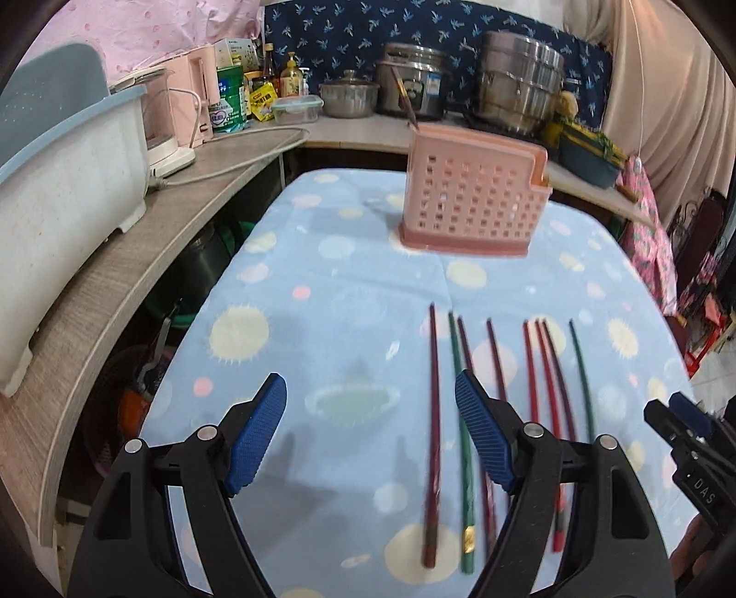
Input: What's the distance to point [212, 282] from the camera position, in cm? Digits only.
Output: 51.4
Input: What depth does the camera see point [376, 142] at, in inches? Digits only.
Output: 22.1
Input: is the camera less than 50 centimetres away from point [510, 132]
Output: Nope
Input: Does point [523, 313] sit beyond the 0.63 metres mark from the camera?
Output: Nope
